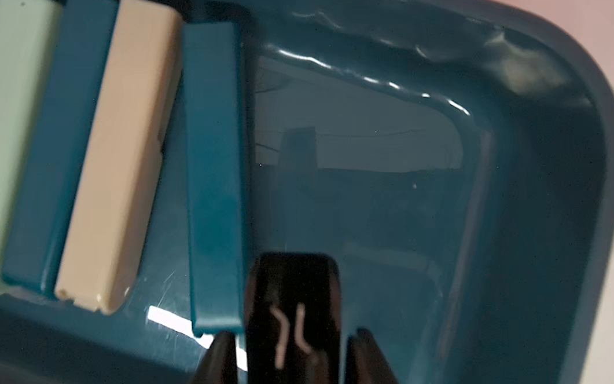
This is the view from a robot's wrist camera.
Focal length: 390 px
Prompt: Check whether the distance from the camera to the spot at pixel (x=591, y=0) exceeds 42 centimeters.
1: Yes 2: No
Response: 2

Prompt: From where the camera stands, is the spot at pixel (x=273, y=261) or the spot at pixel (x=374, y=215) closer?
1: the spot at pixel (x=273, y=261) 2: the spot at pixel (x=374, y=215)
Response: 1

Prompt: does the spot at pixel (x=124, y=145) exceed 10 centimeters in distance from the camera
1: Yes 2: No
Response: 1

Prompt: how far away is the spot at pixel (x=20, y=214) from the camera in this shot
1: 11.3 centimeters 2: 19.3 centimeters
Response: 2

